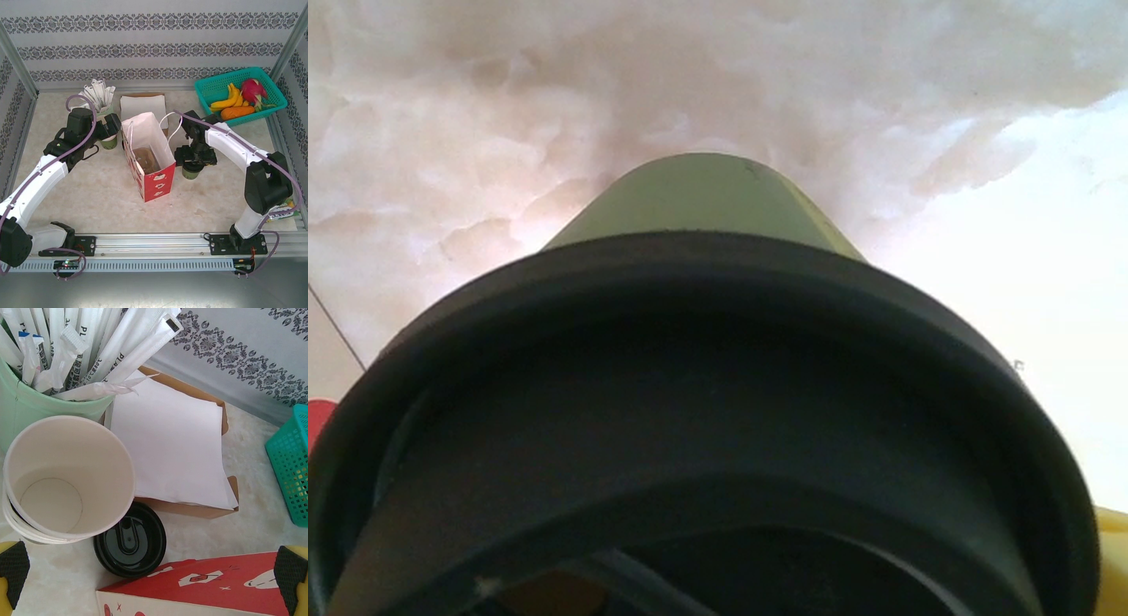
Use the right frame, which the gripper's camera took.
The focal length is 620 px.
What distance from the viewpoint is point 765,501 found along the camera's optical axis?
0.166 ft

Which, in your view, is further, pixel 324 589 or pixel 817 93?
pixel 817 93

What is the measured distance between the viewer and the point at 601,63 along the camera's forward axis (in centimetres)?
14.5

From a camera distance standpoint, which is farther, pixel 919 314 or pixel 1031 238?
pixel 1031 238

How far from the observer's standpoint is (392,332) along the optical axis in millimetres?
177

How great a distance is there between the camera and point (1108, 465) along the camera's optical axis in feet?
0.656

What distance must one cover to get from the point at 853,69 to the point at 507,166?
0.293ft

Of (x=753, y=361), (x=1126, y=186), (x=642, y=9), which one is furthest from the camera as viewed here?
(x=1126, y=186)

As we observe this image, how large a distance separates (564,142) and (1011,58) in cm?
10.9

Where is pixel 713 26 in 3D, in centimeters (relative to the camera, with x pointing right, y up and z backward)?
(-0.1, 6.6, -14.2)

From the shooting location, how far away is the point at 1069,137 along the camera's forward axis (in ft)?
0.508

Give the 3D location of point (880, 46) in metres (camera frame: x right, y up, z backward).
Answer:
(0.038, 0.061, -0.145)

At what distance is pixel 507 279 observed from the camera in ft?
0.199

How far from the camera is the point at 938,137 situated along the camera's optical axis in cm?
15.4

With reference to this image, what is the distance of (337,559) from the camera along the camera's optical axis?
7.4 centimetres

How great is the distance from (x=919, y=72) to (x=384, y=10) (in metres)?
0.128

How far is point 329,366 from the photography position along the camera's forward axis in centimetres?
17.1

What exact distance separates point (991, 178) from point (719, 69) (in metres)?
0.074

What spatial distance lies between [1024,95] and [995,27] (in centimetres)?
1.8

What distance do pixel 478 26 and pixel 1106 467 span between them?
0.221m

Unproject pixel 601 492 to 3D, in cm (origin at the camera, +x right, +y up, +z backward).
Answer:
(-0.9, -1.5, -4.9)

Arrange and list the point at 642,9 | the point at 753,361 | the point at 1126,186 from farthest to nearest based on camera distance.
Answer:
1. the point at 1126,186
2. the point at 642,9
3. the point at 753,361

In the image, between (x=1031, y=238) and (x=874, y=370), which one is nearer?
(x=874, y=370)
